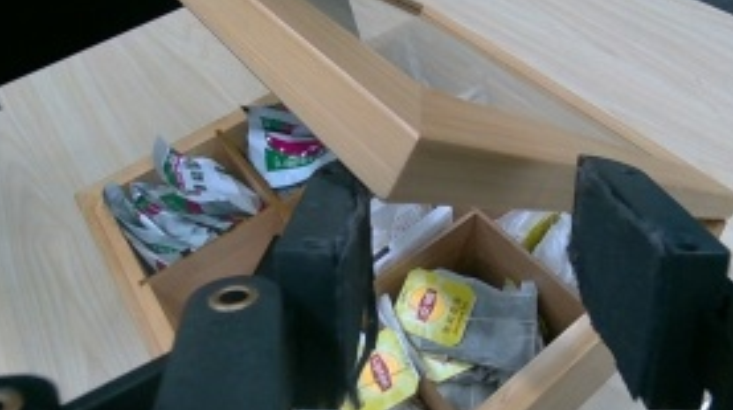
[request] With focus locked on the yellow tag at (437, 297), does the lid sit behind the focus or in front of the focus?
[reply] In front of the focus
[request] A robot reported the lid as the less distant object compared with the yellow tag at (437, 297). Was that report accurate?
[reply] Yes
